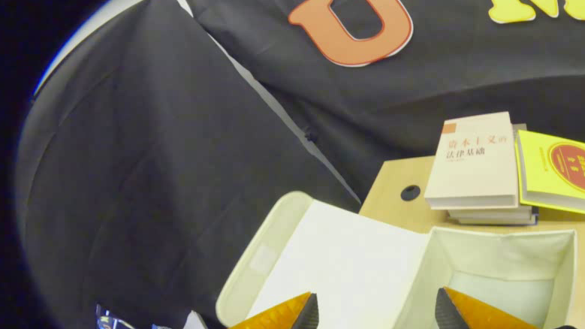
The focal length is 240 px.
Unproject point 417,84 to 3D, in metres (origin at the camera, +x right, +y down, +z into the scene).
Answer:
(0.312, -0.260, 0.555)

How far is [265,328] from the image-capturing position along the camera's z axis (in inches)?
3.51

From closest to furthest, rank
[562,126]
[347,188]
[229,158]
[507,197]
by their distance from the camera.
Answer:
[507,197] < [562,126] < [229,158] < [347,188]

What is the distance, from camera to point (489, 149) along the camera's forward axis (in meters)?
0.347

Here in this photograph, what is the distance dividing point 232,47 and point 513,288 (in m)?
1.137

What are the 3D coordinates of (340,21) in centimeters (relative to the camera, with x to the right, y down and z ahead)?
(8.7, -46.8, 56.0)

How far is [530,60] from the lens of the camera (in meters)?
0.294

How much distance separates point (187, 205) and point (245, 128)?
0.363 m

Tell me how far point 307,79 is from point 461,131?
0.523 m

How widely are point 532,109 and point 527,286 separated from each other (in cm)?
49.0

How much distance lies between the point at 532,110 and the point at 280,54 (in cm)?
78.2

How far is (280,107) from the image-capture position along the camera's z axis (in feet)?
3.126

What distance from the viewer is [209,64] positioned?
810 millimetres

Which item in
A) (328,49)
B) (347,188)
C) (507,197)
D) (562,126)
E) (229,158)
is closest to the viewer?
(507,197)

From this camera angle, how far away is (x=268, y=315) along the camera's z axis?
0.338 ft

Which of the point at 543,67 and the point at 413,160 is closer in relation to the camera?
the point at 543,67

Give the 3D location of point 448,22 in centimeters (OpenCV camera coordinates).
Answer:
(31.1, -41.2, 38.5)

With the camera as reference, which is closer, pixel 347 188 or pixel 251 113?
pixel 251 113

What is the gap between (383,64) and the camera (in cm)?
58.1

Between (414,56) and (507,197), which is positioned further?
(414,56)

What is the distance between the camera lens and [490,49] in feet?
1.176

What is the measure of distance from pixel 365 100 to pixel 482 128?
0.371 meters

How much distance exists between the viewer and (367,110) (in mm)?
724
